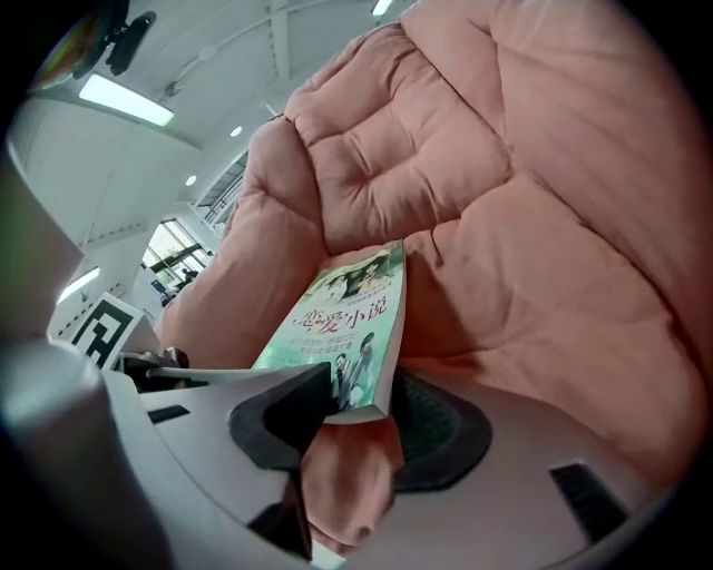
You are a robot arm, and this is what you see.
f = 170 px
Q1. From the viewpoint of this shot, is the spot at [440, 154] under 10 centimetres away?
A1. no

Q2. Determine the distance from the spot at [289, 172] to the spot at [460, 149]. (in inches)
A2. I get 13.4 inches.

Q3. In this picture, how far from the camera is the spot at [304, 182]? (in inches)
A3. About 13.0 inches from the camera.

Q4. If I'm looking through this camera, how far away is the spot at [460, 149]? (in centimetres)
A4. I'd say 17.7 centimetres.

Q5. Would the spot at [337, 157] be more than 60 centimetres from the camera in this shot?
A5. no

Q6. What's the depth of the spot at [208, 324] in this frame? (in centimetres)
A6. I'd say 17.1 centimetres.

